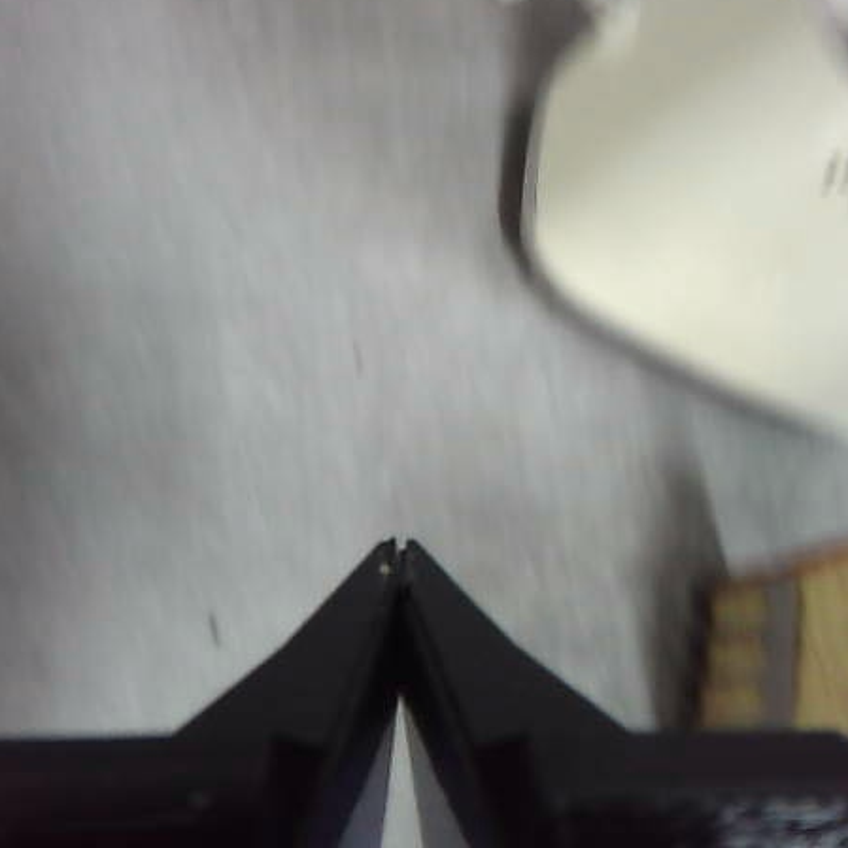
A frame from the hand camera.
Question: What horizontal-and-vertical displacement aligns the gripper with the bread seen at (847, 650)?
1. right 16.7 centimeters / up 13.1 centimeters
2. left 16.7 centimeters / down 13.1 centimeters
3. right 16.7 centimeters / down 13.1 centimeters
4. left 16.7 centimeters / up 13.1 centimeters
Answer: 3. right 16.7 centimeters / down 13.1 centimeters

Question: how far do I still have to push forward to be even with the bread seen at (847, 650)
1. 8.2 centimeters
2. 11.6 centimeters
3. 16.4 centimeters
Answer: 3. 16.4 centimeters

